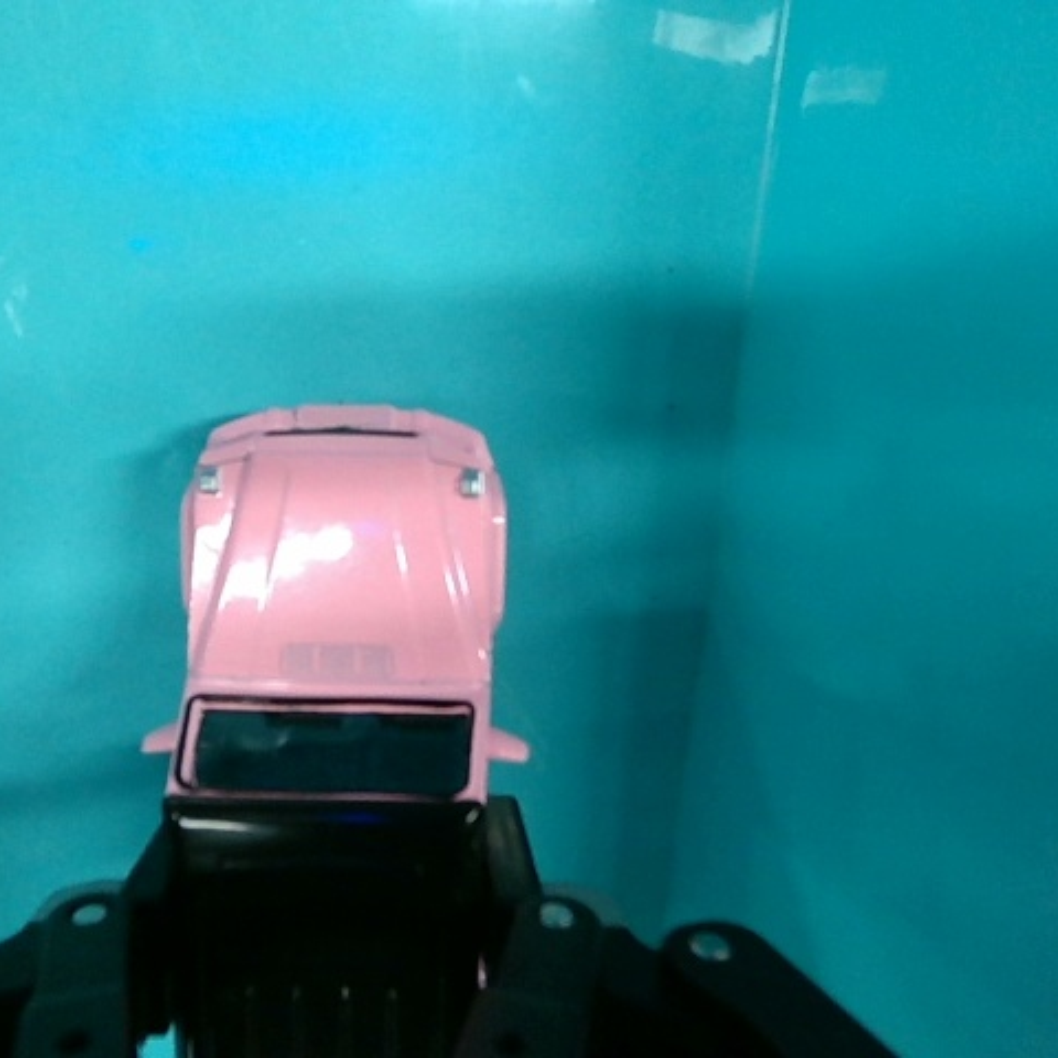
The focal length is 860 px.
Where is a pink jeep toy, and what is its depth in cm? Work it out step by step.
Location: (340, 527)
Edge pixels: (335, 797), (340, 407)
Span in the image = √((340 - 335)² + (797 - 407)²) = 390 px
Actual span ≈ 7.1 cm
Distance = focal length · actual span / span in the image = 860 · 7.1 / 390 = 15.7 cm
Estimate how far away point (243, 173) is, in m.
0.145
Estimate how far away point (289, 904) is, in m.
0.131
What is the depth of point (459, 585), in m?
0.143
